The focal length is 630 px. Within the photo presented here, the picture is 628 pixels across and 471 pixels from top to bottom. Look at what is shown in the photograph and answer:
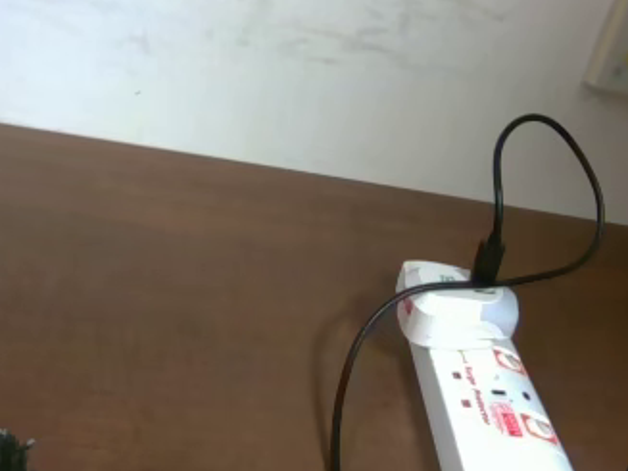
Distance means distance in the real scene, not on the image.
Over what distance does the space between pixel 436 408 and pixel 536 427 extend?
2.11 inches

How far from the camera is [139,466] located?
11.51 inches

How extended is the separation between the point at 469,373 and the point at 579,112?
0.39 metres

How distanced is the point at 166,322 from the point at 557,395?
10.10 inches

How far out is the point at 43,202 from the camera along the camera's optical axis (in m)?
0.48

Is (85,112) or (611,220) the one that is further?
(611,220)

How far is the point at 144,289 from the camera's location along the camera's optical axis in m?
0.41

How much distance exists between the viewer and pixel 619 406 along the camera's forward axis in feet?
1.33

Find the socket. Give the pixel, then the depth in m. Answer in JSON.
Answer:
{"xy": [492, 414], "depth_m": 0.330}

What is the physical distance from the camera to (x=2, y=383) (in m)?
0.32

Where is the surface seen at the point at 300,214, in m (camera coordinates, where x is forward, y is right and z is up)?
(0.553, -0.012, 0.019)

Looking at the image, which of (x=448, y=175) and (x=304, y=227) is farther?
(x=448, y=175)

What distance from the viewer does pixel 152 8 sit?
55.3cm

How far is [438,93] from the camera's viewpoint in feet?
2.00

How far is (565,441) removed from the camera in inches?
14.35

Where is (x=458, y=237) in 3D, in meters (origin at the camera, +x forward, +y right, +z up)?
(0.578, 0.134, -0.002)

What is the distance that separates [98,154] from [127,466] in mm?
355

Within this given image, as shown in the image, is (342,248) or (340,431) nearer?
(340,431)
